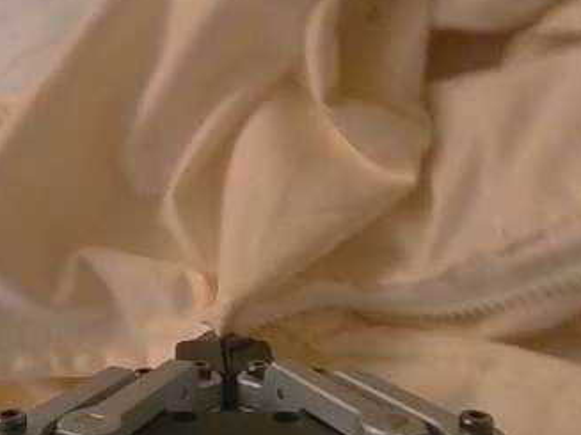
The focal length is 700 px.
Camera-to-spot at pixel x=299, y=398 range?

About 162mm

Camera-to-spot at pixel x=107, y=302 range?

About 255mm

Camera-to-spot at pixel x=240, y=235 range?

About 233mm

Camera-to-spot at pixel x=469, y=244 range?

About 212mm

Camera-to-spot at pixel x=61, y=57 range?

About 253mm

Camera-to-spot at pixel x=480, y=167 range?

About 220mm

